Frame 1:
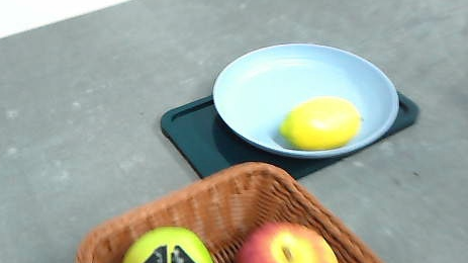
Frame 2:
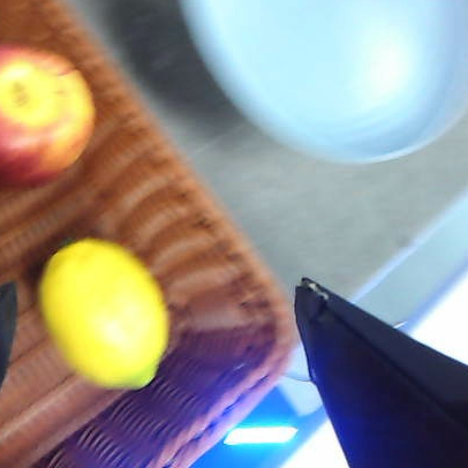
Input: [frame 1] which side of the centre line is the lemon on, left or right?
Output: right
